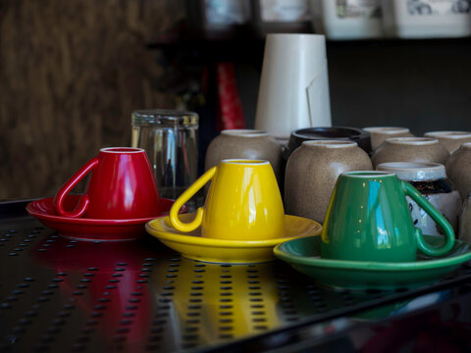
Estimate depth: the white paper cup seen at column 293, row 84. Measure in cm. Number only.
96.2
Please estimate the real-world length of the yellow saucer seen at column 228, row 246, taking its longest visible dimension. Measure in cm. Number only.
11.7
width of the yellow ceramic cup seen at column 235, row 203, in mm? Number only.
57
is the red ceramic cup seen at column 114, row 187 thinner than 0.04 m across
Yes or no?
No.
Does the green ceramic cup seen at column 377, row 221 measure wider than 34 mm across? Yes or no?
Yes.
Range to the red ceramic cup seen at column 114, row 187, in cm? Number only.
76.6
